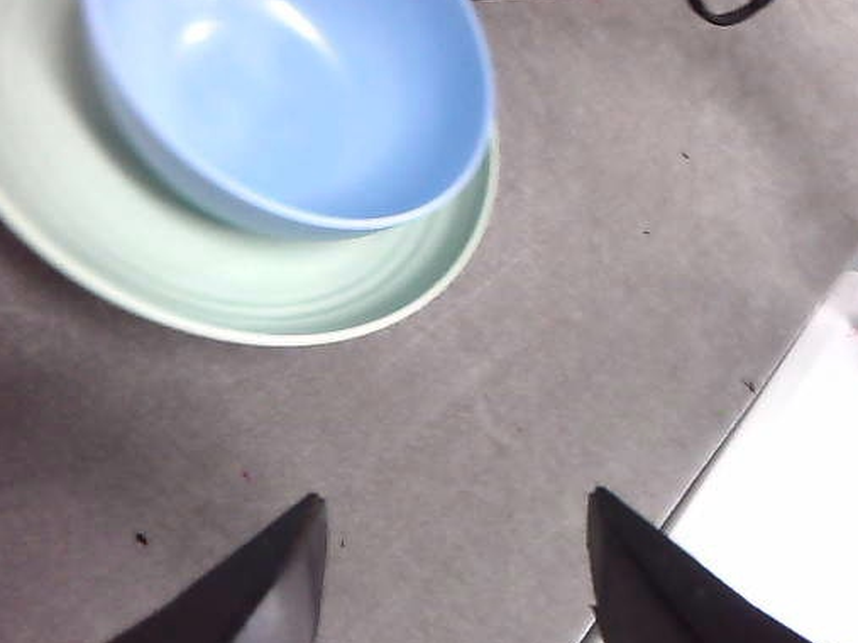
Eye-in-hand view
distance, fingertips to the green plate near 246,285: 22.1 cm
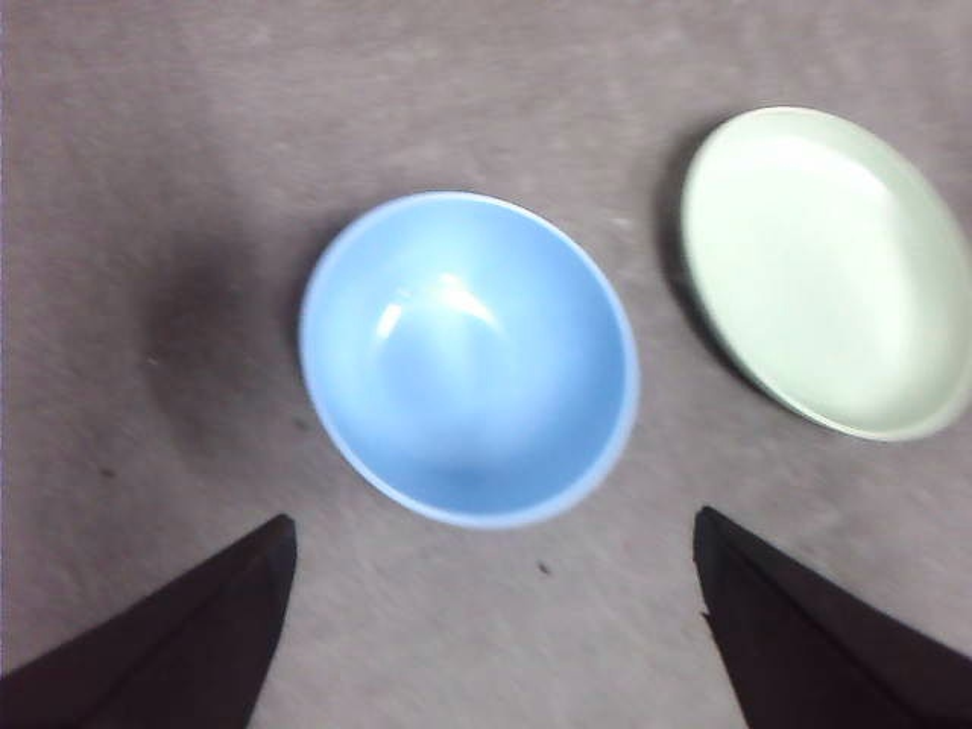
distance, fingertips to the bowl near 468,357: 20.6 cm
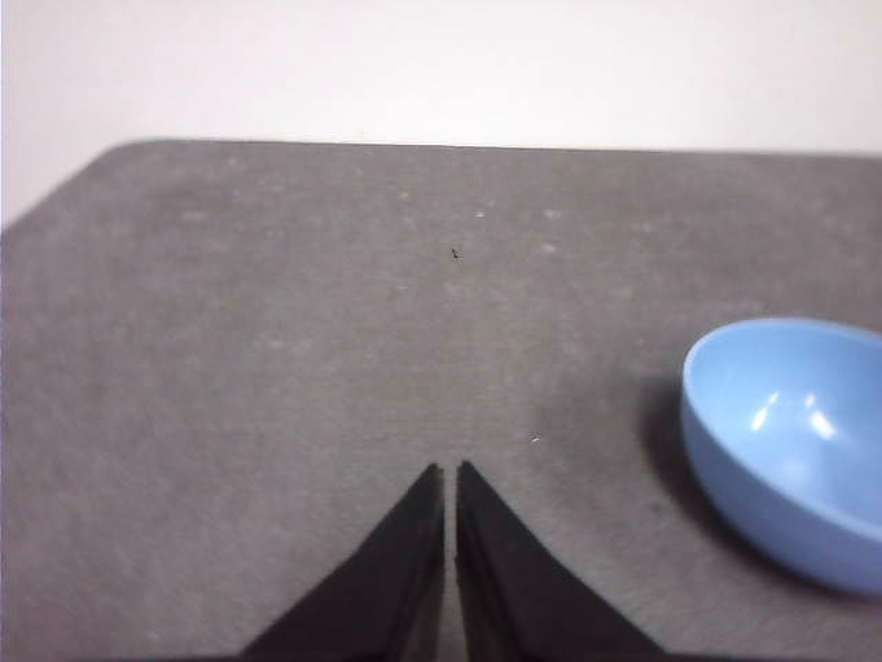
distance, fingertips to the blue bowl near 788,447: 23.7 cm
